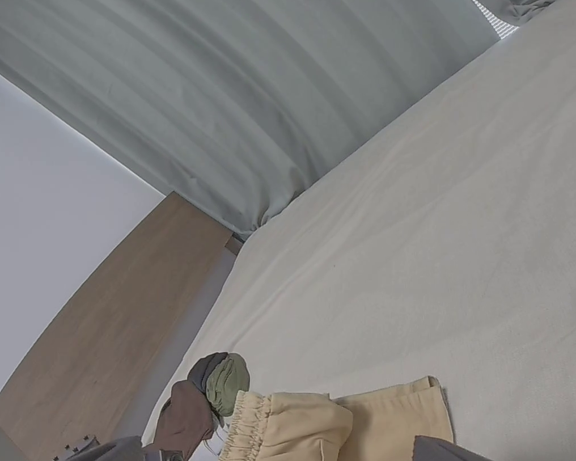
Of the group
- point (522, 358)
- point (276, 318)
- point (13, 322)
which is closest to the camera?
point (522, 358)

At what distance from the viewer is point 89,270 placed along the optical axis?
1038 mm

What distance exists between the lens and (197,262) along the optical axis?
1341mm

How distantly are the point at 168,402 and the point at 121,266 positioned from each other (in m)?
0.689

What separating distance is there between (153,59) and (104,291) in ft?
3.235

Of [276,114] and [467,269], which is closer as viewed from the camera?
[467,269]

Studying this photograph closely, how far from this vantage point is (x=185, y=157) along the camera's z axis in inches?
55.04

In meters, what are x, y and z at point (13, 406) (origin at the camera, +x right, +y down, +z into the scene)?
(-0.871, 0.500, 0.586)

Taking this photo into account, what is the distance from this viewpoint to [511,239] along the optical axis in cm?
28.7

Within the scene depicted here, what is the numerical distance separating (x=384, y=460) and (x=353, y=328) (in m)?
0.211

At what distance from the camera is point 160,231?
1.324m

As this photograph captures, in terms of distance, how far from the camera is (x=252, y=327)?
0.697 metres

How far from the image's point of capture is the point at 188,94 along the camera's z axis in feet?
3.967

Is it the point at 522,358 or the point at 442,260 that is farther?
the point at 442,260

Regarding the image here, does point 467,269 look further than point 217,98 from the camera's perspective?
No

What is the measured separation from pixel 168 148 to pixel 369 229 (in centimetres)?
115.4

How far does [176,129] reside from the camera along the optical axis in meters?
1.315

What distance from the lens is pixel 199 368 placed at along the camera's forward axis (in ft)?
2.088

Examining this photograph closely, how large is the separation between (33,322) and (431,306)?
3.905 feet

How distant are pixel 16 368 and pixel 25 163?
955mm

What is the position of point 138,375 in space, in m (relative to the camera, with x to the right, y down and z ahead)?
(-0.546, 0.501, 0.894)

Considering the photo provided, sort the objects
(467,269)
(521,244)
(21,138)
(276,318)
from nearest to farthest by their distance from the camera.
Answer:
(521,244), (467,269), (276,318), (21,138)

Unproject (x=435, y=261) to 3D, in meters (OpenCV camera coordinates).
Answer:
(0.195, 0.034, 0.366)
